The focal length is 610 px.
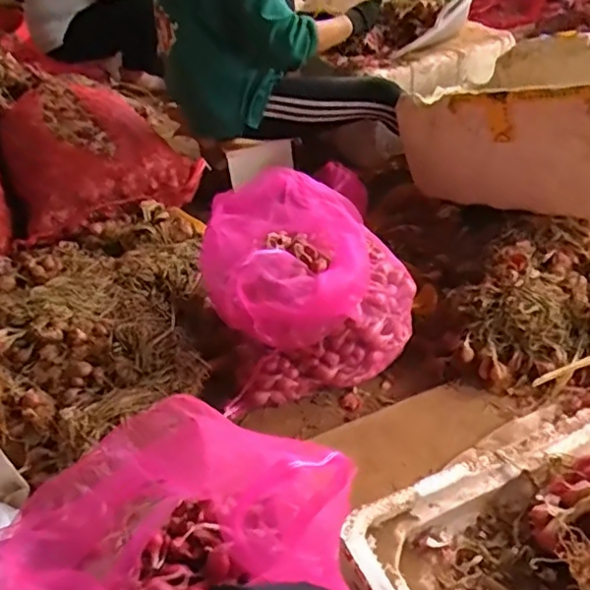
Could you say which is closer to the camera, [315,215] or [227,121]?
[315,215]

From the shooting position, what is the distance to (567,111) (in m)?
1.17

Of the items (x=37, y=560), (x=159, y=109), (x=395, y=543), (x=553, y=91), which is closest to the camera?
(x=395, y=543)

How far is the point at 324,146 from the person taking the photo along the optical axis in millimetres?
1691

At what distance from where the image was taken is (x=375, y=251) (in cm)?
113.3

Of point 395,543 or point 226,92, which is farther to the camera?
point 226,92

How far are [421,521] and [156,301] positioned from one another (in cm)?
84.8

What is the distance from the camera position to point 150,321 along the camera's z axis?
114.3cm

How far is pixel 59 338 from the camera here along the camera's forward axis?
3.414ft

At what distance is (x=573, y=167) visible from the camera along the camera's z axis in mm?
1248

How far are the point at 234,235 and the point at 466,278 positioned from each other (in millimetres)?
519

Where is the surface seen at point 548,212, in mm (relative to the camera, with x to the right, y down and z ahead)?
(564, -183, 1355)

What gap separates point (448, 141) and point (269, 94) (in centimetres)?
45.3

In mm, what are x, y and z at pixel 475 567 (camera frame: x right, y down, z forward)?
(128, 193, 430)

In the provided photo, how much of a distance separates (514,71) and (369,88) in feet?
1.43

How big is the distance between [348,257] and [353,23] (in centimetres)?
87.6

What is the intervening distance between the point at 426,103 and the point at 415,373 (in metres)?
0.67

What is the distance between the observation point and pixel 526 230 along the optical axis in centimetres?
130.5

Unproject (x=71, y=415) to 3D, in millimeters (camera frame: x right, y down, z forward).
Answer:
(-345, 186, 937)

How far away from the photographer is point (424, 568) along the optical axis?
430mm

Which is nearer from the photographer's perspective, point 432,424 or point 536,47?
point 432,424

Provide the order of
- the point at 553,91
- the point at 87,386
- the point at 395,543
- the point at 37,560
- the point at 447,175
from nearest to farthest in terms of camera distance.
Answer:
1. the point at 395,543
2. the point at 37,560
3. the point at 87,386
4. the point at 553,91
5. the point at 447,175

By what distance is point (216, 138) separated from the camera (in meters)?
1.64
